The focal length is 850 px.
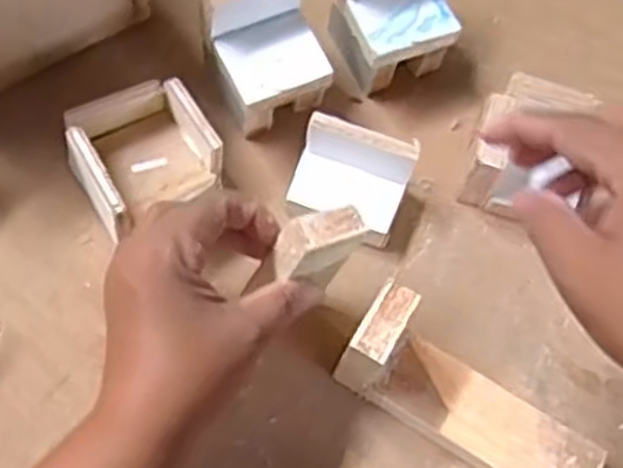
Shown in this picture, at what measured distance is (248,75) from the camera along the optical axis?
0.475 metres

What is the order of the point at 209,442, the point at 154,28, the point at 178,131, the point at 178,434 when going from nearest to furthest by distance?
the point at 178,434
the point at 209,442
the point at 178,131
the point at 154,28

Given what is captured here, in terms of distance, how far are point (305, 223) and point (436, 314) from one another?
0.125 metres

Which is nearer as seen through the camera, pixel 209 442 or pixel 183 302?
pixel 183 302

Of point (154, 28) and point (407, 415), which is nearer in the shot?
point (407, 415)

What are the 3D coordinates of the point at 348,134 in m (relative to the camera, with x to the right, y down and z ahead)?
(0.020, -0.055, 0.470)

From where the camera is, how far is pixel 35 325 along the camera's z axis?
1.497 ft

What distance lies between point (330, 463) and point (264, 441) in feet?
0.117

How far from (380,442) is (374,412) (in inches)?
0.62

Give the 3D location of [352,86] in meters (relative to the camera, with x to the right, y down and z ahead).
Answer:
(0.026, -0.093, 0.534)

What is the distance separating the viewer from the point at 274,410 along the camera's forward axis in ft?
1.468

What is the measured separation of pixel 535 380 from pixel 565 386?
0.016m

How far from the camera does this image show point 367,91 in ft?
1.748

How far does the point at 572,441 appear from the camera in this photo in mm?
445

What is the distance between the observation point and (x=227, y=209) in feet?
1.270

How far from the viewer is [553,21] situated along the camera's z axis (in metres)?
0.572

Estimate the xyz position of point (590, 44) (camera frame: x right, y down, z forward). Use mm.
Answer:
(183, -124, 565)

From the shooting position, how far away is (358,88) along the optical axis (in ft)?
1.749

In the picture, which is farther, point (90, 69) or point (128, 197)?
point (90, 69)

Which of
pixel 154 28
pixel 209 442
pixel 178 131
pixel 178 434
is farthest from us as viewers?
pixel 154 28

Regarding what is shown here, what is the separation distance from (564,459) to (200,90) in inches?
11.67

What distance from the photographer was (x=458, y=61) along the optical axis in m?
0.552

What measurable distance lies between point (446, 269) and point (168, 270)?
19.0cm
